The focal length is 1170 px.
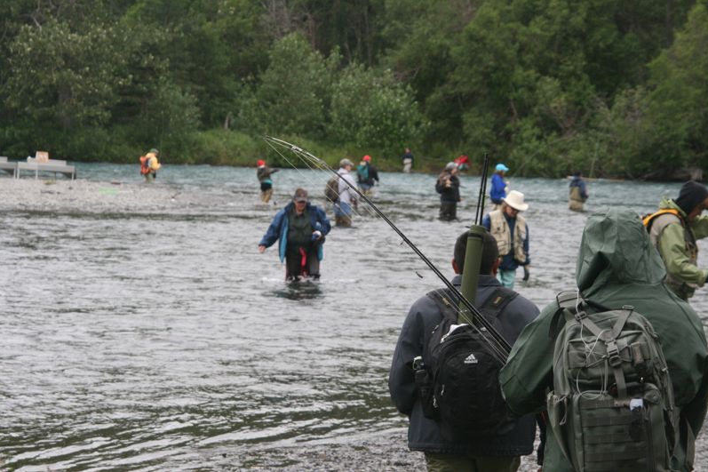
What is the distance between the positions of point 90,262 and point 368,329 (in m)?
7.47

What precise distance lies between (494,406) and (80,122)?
7490cm

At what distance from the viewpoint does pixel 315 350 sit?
12.0m

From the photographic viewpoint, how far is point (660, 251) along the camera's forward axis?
9.01 meters

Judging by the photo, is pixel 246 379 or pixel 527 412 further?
pixel 246 379

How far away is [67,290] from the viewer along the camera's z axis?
1603 centimetres

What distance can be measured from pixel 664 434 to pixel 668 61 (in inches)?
2957

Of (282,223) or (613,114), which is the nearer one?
(282,223)

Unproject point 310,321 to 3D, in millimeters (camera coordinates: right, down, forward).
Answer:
(-517, 1013, 13922)

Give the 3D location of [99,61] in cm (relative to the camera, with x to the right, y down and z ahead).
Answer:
(-1634, -1116, 7513)

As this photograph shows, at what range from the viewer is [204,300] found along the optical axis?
15493mm

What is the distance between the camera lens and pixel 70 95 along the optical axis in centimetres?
7682

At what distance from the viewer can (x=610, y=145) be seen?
247 feet

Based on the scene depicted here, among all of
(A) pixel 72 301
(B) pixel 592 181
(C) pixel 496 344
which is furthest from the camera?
(B) pixel 592 181

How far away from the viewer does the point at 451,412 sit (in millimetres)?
4496

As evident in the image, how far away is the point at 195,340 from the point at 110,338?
0.89 m

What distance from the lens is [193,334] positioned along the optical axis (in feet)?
41.9

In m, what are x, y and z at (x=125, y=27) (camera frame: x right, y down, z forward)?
(-15.54, -14.21, 79.82)

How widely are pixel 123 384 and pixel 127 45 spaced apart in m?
70.4

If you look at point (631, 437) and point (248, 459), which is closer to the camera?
point (631, 437)

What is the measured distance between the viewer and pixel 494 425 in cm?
454

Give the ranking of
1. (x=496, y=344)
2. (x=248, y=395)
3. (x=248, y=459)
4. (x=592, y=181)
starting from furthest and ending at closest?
1. (x=592, y=181)
2. (x=248, y=395)
3. (x=248, y=459)
4. (x=496, y=344)

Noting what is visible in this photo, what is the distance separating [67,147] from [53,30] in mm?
8270
